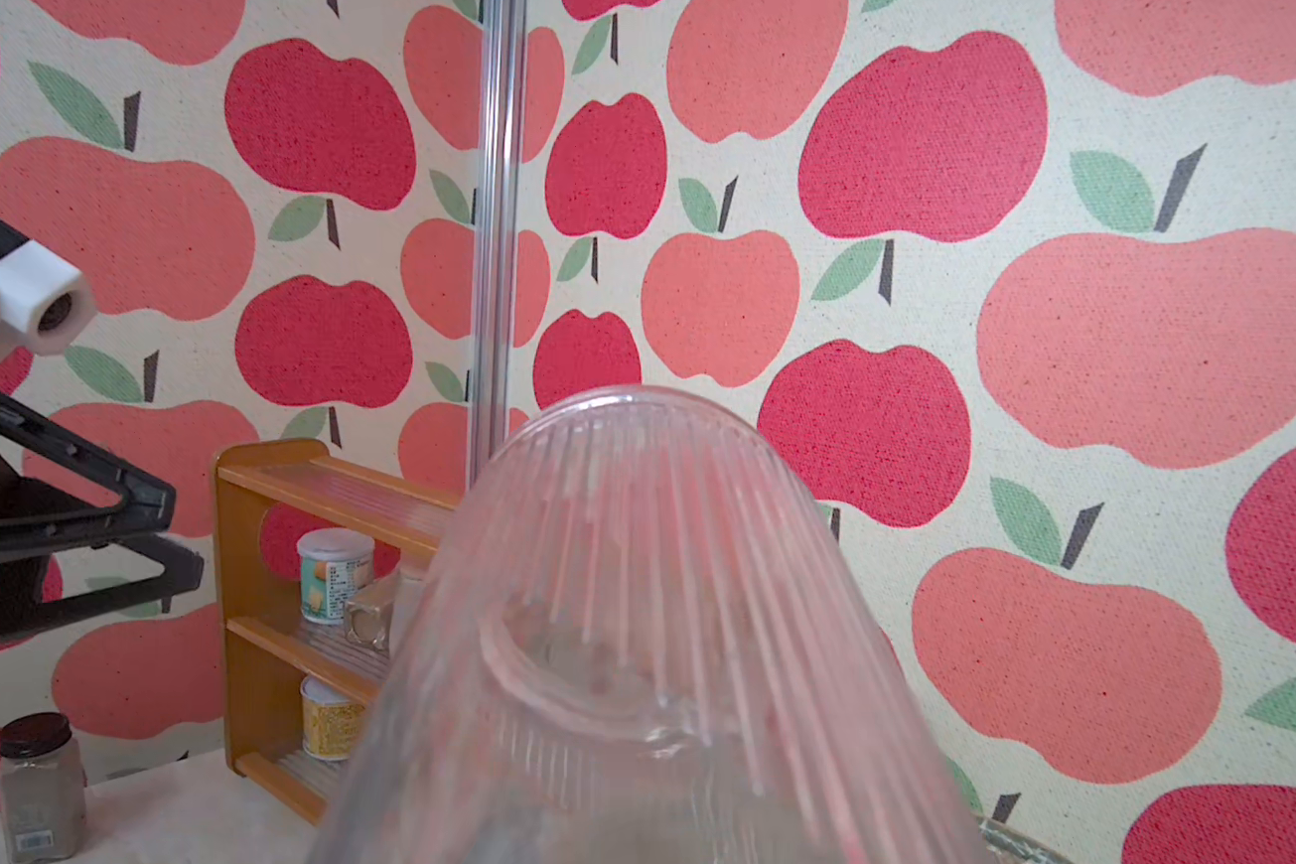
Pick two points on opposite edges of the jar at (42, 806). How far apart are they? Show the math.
Real span ≈ 11.2 cm
Opposite edges: (34, 714), (48, 861)
Span in pixels = √((48 - 34)² + (861 - 714)²) = 148 px
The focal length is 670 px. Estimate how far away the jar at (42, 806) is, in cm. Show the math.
Depth = focal length × real span / span in pixels = 670 × 11.2 / 148 = 50.7 cm
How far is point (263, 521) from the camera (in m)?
0.62
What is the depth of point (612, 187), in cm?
72.8
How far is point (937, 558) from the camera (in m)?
0.52
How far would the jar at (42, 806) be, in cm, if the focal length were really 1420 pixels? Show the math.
Depth = focal length × real span / span in pixels = 1420 × 11.2 / 148 = 107.5 cm
